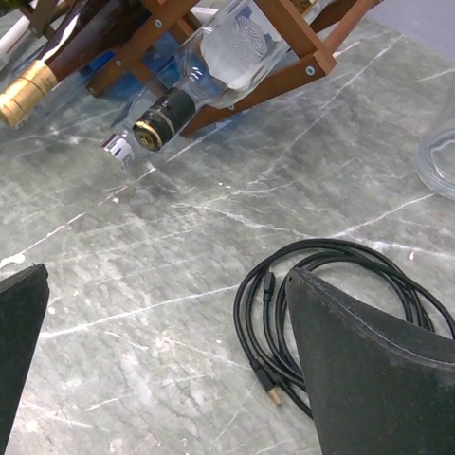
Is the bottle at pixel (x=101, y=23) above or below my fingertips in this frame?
Above.
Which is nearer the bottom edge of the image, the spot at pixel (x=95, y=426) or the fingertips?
The spot at pixel (x=95, y=426).
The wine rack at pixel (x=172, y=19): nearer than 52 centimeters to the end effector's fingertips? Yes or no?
Yes.
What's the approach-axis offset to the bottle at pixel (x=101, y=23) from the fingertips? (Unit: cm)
33.3
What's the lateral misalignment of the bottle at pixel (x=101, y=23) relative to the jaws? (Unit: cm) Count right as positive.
-7.4
